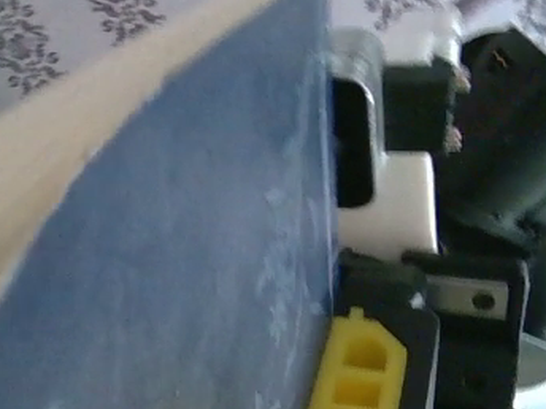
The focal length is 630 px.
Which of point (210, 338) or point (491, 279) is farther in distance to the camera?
point (491, 279)

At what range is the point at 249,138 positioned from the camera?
0.320ft

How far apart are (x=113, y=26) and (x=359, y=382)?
647 millimetres

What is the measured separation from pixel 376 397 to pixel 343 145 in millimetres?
61

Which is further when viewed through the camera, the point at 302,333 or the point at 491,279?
the point at 491,279

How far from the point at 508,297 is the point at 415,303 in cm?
3.3

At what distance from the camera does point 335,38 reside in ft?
0.53

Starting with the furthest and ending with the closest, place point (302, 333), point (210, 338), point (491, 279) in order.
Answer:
point (491, 279), point (302, 333), point (210, 338)

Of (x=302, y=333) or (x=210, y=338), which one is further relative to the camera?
(x=302, y=333)

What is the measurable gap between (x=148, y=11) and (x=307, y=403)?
64.0cm

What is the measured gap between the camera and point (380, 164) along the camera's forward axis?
171 mm

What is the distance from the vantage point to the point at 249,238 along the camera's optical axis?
10.2 centimetres

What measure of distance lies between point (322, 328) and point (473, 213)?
0.11m

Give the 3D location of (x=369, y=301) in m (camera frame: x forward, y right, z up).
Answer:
(0.160, 0.024, -0.025)

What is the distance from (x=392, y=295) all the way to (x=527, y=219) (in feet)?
0.39

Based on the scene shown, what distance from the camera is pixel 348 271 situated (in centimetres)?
17.1

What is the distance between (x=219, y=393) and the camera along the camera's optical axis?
0.09 meters

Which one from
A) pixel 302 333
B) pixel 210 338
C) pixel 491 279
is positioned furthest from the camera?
pixel 491 279

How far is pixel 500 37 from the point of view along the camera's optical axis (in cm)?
23.4

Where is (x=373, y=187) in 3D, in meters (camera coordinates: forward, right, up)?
(0.168, 0.026, 0.004)

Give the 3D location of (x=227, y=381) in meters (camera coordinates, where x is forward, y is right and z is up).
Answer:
(0.096, -0.007, -0.028)

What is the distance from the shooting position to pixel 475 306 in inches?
7.06

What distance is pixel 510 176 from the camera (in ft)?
0.77
